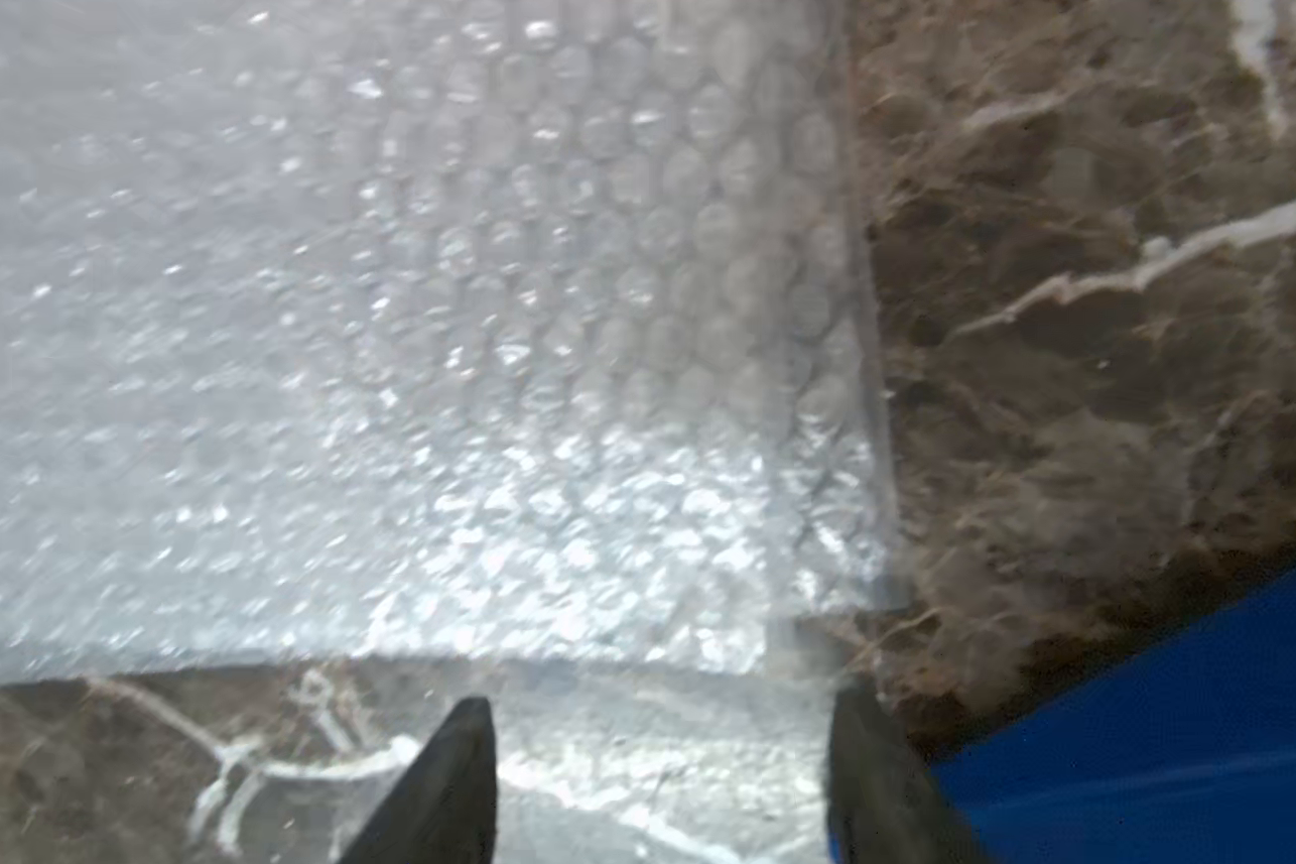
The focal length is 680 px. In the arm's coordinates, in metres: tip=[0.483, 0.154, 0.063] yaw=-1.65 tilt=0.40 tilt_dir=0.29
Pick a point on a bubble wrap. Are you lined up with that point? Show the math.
Bubble wrap: pixel (285, 270)
Going straight down, the gripper lands at: (699, 585)
Gap right in the picture ≈ -0.088 m
Gap up in the picture ≈ 0.060 m
Picture right, in the arm's axes = (cos(yaw), sin(yaw)) = (cos(-1.65), sin(-1.65)) = (-0.079, -0.997)
Picture up, in the arm's axes = (-sin(yaw), cos(yaw)) = (0.997, -0.079)
Move = gap right · picture right + gap up · picture up = -0.088 · (-0.079, -0.997) + 0.060 · (0.997, -0.079) = (0.067, 0.083) m
Goal = tip + move = (0.483, 0.154) + (0.067, 0.083) = (0.550, 0.237) m
Length of the move = √(0.067² + 0.083²) = 0.107 m
Lined up (within 0.02 m)? 0.107 ≥ 0.02, so no
